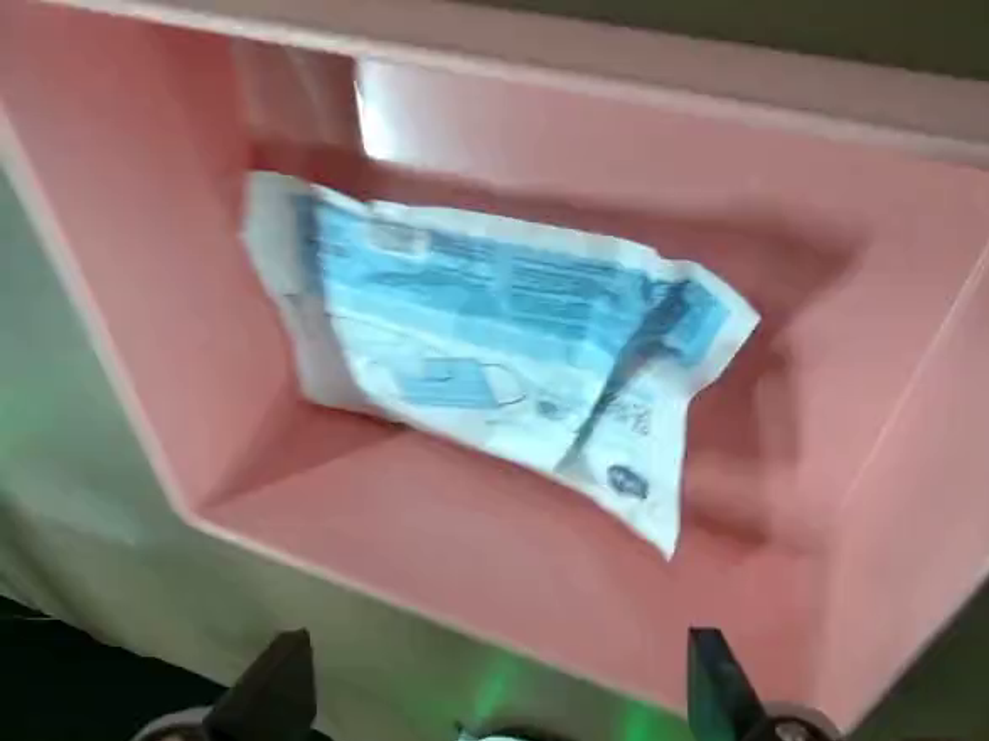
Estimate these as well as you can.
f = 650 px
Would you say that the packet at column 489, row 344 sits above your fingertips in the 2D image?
yes
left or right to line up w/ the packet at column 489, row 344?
left
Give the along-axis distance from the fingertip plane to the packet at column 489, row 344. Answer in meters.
0.140 m
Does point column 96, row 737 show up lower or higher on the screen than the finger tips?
lower
